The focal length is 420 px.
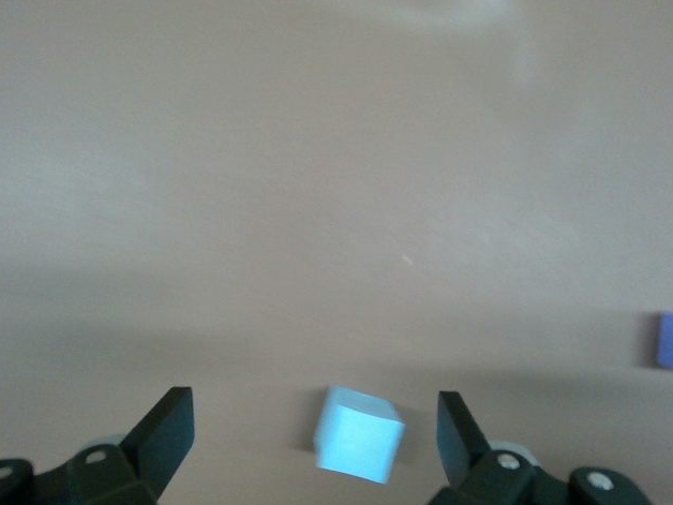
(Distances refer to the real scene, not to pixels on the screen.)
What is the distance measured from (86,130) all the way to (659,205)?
60.7 cm

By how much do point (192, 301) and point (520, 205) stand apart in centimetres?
35.3

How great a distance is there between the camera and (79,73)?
0.405 meters

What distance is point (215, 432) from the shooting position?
40.8cm

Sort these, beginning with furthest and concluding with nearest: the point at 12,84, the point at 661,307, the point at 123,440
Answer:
the point at 661,307 > the point at 12,84 > the point at 123,440

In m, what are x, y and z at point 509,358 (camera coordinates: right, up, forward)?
(0.184, -0.113, 0.435)

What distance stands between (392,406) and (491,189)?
24.7 centimetres

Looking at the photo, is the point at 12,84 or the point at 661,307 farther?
the point at 661,307

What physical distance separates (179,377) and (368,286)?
0.207m

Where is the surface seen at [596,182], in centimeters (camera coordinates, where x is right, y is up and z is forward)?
(28.4, 7.6, 44.7)

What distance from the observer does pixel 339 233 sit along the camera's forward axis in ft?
1.384

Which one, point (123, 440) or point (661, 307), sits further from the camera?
point (661, 307)

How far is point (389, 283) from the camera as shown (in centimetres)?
42.6

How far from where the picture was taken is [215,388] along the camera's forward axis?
1.344 feet

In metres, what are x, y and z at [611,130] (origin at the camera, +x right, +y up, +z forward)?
(0.302, 0.134, 0.450)

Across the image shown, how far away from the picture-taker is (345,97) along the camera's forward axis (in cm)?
42.5

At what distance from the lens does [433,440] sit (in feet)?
1.395

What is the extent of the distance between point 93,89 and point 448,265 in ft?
1.290

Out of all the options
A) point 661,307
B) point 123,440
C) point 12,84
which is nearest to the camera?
point 123,440

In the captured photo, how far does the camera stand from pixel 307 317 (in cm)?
41.8

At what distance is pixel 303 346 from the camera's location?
1.370ft

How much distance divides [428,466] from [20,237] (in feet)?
1.518

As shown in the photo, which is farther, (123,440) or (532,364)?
(532,364)
